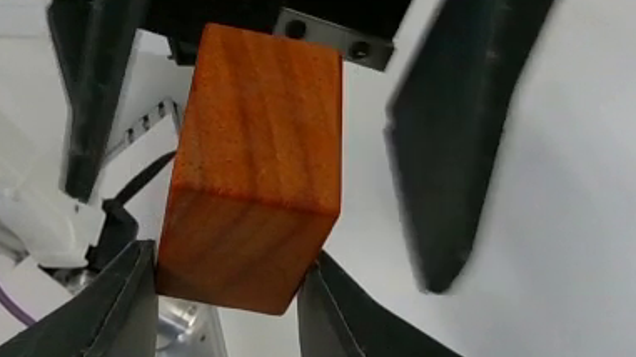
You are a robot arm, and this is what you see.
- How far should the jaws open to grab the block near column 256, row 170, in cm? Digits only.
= 3.0
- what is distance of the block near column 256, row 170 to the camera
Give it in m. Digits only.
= 0.114
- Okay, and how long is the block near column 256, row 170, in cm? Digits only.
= 5.7
